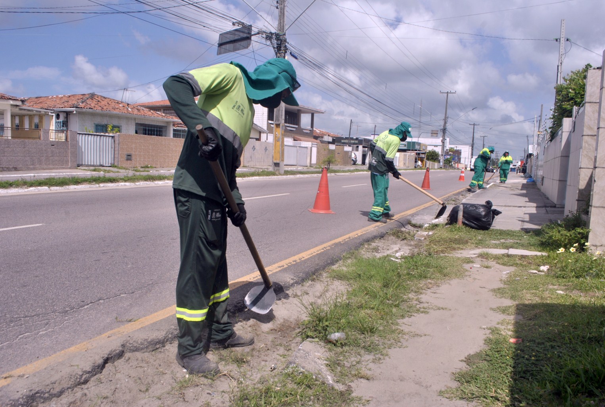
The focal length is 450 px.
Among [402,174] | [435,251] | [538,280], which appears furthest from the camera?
[402,174]

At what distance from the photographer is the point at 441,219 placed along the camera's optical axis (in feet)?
29.5

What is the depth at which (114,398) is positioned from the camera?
2.43 m

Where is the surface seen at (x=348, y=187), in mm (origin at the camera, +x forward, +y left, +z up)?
(16000, -1643, 555)

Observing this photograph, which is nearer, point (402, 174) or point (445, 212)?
point (445, 212)

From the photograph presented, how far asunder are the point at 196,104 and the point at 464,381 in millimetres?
2303

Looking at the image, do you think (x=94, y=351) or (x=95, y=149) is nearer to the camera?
(x=94, y=351)

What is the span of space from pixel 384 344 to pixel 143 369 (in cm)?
163

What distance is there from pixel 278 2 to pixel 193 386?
2017cm

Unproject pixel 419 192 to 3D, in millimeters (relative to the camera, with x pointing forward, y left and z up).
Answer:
(15367, -3978, 371)

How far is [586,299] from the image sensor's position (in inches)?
152

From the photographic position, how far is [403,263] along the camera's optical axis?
5305 mm

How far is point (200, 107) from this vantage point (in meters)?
2.72

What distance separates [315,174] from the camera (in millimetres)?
24891

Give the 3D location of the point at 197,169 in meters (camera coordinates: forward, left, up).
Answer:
(2.64, 0.61, 0.20)

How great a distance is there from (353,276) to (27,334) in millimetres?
2913

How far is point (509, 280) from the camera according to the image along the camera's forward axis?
4.73 metres

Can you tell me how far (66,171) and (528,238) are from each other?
52.8 feet

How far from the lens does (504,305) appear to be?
3975mm

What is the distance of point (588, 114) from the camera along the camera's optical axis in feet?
22.2

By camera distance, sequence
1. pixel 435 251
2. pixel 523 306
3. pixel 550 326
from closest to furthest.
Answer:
pixel 550 326, pixel 523 306, pixel 435 251

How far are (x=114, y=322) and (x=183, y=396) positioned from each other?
1168 millimetres

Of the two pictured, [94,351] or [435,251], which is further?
[435,251]
